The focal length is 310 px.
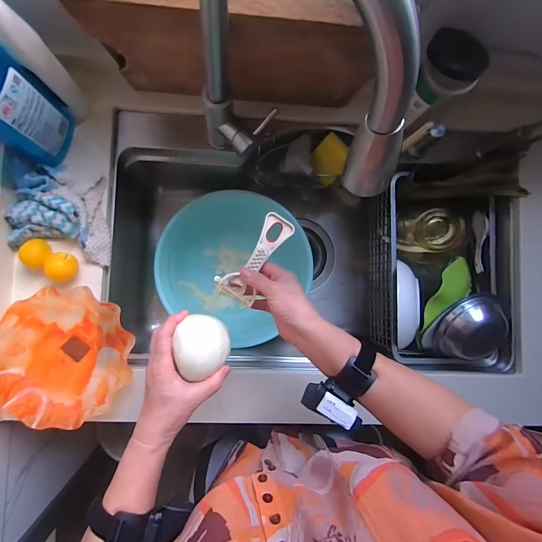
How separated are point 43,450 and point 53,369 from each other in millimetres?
280

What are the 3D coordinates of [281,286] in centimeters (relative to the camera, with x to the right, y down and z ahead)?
(1.3, 2.0, 41.1)

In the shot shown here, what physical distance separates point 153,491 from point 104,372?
22.9 cm

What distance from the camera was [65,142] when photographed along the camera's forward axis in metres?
0.49

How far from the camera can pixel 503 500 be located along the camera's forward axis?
10.51 inches

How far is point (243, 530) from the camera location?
280 mm

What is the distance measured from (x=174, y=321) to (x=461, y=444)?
0.34 meters

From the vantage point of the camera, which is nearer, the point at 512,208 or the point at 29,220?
the point at 29,220

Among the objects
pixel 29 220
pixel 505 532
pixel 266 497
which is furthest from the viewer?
pixel 29 220

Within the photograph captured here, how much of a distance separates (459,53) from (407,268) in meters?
0.36

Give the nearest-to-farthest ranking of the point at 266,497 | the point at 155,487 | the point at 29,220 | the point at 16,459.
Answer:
the point at 266,497, the point at 155,487, the point at 29,220, the point at 16,459

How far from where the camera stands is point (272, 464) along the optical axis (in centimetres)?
42.0

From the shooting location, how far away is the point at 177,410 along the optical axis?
36.0 centimetres

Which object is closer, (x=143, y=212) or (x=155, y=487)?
(x=155, y=487)

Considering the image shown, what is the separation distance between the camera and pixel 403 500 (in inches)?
10.46

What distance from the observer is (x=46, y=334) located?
0.49 metres

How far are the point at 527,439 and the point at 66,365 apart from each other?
0.60 meters

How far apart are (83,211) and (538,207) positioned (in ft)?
2.91

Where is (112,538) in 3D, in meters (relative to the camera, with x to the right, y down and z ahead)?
(-0.161, 0.271, 0.312)

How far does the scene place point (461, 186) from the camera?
56.7 cm

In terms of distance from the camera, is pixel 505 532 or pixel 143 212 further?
pixel 143 212

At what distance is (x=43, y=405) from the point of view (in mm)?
469

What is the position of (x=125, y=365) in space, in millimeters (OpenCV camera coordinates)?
(-230, 148, 479)
